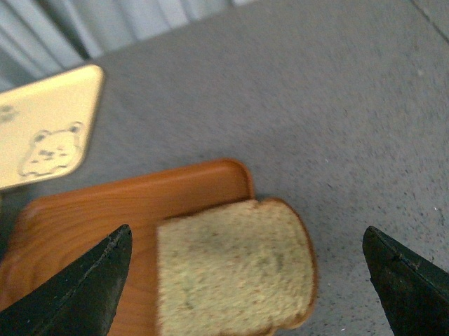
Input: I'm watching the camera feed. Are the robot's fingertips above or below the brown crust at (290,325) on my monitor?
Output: above
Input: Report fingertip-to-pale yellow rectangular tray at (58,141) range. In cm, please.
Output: 42.5
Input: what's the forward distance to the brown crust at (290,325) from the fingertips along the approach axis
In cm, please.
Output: 4.5
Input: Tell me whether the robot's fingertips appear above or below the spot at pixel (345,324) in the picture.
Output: above
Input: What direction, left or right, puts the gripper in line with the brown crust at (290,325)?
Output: right
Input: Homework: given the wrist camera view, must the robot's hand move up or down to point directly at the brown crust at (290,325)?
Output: down
